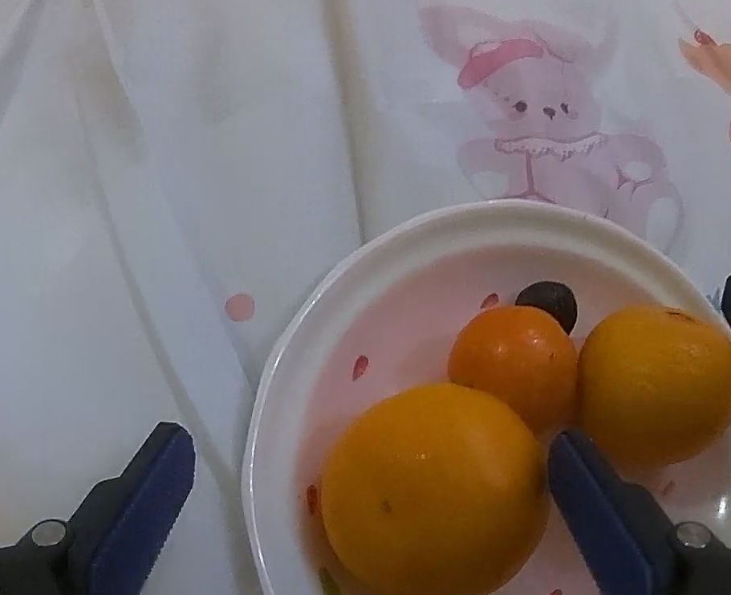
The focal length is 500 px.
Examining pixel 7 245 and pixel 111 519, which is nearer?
pixel 111 519

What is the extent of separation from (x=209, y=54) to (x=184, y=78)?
1.8 centimetres

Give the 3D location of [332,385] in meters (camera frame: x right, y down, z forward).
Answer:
(-0.011, 0.029, 0.159)

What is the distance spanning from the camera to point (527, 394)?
14.3 cm

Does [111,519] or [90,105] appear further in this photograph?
[90,105]

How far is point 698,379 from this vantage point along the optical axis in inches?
5.17

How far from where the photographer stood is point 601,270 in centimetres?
18.2

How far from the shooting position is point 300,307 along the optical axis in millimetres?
169

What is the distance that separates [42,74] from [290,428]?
7.63 inches

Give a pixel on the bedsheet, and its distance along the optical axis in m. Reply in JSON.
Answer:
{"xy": [127, 145], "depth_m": 0.173}

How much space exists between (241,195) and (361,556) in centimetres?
12.9

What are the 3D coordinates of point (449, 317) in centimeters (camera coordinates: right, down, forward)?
(3.1, 0.7, 17.9)

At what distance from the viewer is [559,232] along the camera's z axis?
181 mm

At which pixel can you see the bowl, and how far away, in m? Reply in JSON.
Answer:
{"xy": [712, 507], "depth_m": 0.150}

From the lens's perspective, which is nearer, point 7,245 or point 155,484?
point 155,484

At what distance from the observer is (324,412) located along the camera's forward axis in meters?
0.15

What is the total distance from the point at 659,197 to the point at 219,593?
243mm

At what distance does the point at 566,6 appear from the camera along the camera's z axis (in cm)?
23.7

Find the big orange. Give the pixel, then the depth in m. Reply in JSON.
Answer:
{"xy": [436, 495], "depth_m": 0.111}

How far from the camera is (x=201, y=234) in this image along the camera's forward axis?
0.554 ft
